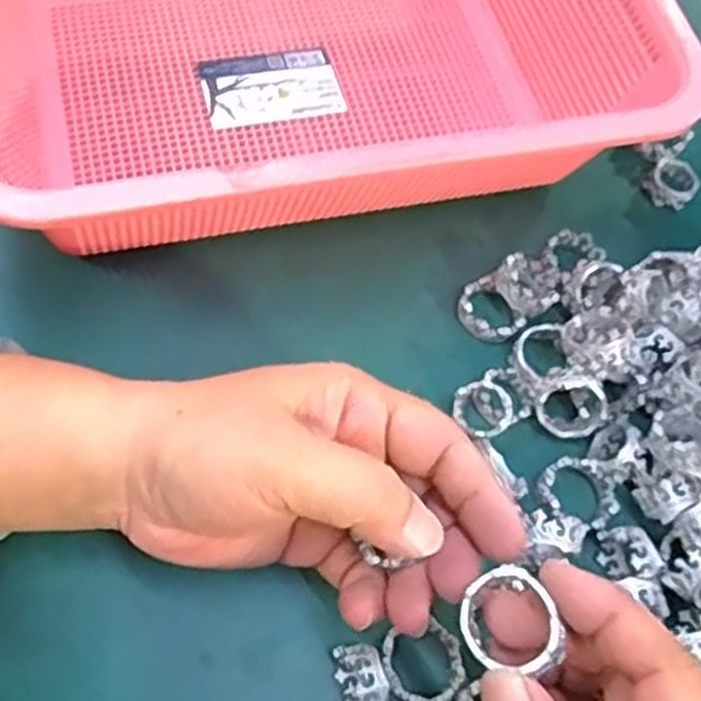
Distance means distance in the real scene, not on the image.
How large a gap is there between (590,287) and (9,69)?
27.3cm

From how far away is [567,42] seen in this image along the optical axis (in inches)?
15.40

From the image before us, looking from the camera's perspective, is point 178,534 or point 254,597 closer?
point 178,534

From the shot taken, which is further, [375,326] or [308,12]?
[308,12]

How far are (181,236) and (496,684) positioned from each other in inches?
8.23

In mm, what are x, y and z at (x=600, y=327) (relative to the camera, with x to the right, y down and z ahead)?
(102, -10, 343)

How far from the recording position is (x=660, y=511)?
31.5cm

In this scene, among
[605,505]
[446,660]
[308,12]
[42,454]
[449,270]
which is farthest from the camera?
[308,12]

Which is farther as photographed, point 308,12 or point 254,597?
point 308,12

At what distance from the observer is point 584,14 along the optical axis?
1.255ft

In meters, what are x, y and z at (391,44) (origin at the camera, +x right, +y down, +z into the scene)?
(0.022, -0.161, 0.416)

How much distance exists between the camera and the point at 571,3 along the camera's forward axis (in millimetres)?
389

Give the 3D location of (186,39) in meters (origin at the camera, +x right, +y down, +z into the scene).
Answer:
(-0.084, -0.160, 0.396)

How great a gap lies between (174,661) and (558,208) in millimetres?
262

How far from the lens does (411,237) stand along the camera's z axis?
0.370m

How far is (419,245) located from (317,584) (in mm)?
156

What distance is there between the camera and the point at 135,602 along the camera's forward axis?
289mm

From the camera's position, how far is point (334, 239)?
1.176 ft

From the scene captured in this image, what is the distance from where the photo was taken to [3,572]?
279mm

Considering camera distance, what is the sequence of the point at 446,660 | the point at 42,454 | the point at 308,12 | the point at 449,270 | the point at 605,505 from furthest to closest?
the point at 308,12, the point at 449,270, the point at 605,505, the point at 446,660, the point at 42,454

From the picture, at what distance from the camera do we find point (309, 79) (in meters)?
0.394

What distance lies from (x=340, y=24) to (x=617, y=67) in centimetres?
14.2

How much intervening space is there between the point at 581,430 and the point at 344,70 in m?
0.210
